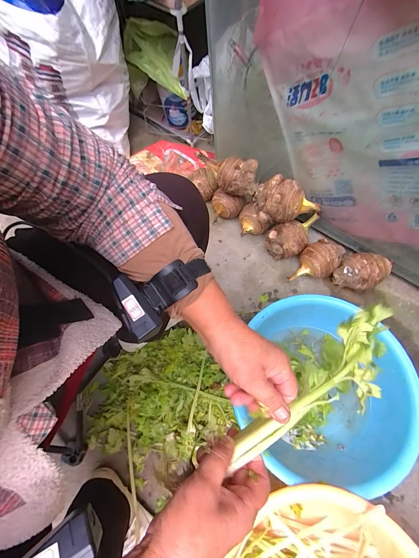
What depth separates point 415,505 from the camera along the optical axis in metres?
0.530

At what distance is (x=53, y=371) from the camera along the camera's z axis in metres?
0.270

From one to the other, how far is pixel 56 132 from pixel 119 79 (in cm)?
75.4

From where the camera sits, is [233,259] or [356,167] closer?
[356,167]

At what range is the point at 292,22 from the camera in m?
0.441

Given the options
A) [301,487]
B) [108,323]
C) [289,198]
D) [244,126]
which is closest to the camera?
[108,323]

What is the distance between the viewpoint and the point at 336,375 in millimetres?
290

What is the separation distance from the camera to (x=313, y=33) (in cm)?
44.1

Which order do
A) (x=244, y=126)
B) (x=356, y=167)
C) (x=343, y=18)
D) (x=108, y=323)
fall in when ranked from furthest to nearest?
(x=244, y=126), (x=356, y=167), (x=343, y=18), (x=108, y=323)

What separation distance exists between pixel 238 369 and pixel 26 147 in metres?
0.254

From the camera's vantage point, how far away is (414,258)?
25.10 inches

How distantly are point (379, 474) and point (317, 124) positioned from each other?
2.280 feet

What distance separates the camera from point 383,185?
543mm

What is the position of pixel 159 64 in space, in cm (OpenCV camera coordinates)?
(-15.1, -65.1, 76.7)

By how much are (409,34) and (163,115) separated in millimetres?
855

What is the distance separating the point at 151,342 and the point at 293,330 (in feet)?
1.223

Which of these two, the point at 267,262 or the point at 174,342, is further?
the point at 267,262

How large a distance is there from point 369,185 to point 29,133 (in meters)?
0.629

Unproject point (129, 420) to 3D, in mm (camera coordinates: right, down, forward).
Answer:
(-187, 331, 590)

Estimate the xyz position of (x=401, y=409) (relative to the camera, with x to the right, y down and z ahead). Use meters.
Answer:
(0.393, 0.268, 0.516)

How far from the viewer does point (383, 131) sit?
46.2 cm

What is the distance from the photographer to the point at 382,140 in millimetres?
478

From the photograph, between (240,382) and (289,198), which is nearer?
(240,382)
